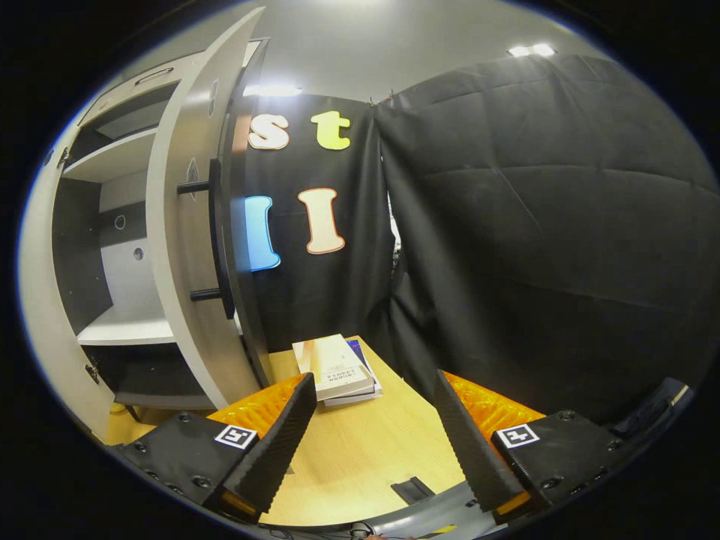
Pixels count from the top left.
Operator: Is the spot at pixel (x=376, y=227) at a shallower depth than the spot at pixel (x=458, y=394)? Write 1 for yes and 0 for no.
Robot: 0
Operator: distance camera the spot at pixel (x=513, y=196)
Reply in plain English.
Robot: In camera coordinates, the spot at pixel (x=513, y=196) has a depth of 0.526 m.
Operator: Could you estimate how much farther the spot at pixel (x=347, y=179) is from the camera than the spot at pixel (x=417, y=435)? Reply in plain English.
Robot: Measured from the camera, the spot at pixel (x=347, y=179) sits behind the spot at pixel (x=417, y=435) by 0.547 m.
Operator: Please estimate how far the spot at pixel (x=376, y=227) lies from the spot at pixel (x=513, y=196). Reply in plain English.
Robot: A string stretched from the spot at pixel (x=376, y=227) to the spot at pixel (x=513, y=196) would measure 0.661 m.
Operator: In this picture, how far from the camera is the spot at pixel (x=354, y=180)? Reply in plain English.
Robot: The camera sees the spot at pixel (x=354, y=180) at a depth of 1.040 m.
